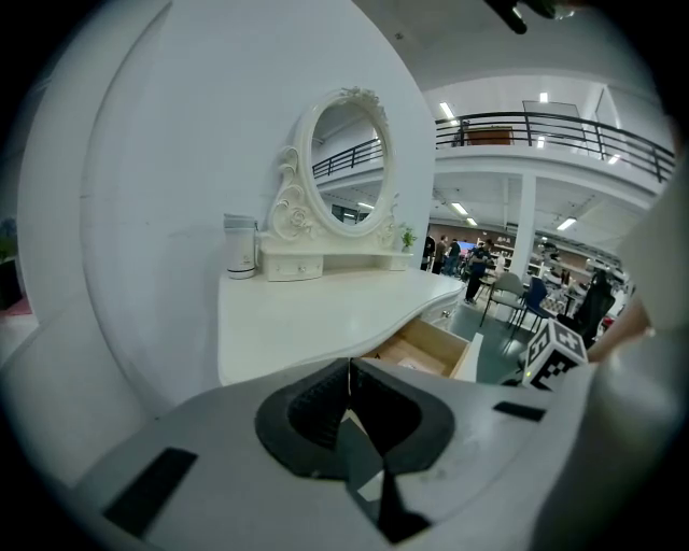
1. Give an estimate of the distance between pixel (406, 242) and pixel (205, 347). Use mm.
approximately 1092mm
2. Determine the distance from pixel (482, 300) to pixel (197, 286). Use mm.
approximately 4665mm
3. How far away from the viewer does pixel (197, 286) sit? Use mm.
approximately 410mm
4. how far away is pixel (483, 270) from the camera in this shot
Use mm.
approximately 3159mm
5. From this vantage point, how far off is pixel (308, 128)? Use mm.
approximately 437mm
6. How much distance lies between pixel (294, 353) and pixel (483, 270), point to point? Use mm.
approximately 4471mm
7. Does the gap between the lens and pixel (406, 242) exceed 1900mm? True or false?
false
